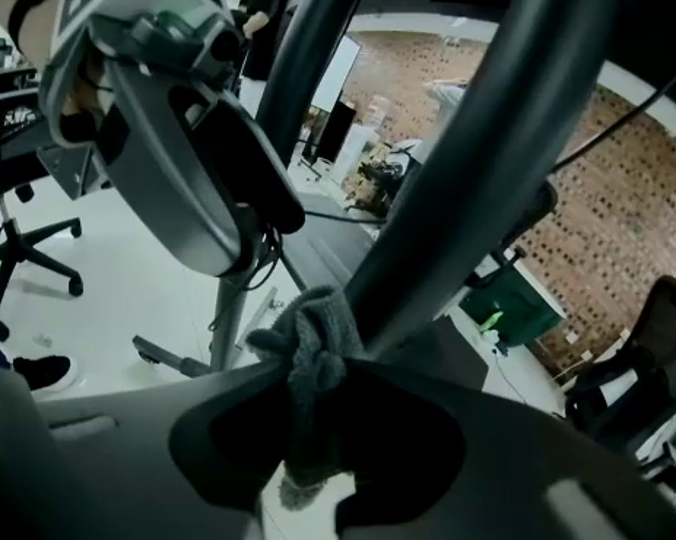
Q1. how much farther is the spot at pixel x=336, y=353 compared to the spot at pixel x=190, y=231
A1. About 0.044 m

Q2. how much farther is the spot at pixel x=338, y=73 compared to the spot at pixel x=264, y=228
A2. About 1.882 m

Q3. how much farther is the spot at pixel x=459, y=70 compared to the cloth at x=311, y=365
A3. About 1.839 m

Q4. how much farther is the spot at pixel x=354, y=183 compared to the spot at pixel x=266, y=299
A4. About 1.839 m

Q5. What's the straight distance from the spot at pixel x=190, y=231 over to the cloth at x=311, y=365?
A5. About 0.076 m

